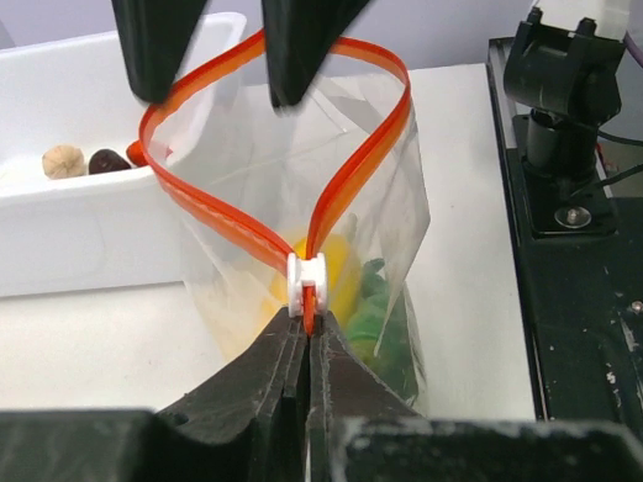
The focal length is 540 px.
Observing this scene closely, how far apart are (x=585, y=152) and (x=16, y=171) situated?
2.275 feet

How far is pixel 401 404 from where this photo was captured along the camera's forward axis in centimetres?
8.0

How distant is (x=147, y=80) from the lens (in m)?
0.190

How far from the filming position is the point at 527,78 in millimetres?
448

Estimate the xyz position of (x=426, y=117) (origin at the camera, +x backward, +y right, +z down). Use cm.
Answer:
(-65.0, 12.7, -14.9)

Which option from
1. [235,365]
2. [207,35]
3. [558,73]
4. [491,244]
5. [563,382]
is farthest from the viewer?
[207,35]

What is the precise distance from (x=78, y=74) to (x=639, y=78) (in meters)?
0.669

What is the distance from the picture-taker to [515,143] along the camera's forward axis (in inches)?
22.25

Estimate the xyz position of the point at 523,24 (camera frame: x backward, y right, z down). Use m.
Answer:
(-0.446, 0.168, -0.181)

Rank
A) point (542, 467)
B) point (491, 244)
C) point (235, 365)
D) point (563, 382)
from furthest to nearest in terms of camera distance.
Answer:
point (491, 244) → point (563, 382) → point (235, 365) → point (542, 467)

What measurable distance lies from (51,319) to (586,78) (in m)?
0.520

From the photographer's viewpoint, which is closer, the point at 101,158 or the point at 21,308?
the point at 21,308

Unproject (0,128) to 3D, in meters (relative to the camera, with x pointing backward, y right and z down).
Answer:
(-0.704, -0.420, -0.147)

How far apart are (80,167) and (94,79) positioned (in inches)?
4.28

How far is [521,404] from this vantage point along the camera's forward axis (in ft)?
1.192

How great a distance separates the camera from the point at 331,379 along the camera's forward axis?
9.4 centimetres

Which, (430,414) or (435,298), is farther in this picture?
(435,298)

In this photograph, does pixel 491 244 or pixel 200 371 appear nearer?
pixel 200 371

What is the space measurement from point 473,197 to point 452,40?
1.129ft

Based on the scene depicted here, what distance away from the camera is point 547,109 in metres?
0.454

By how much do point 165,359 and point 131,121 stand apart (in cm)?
36.7

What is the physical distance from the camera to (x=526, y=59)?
44.5 cm

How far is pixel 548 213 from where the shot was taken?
0.482m
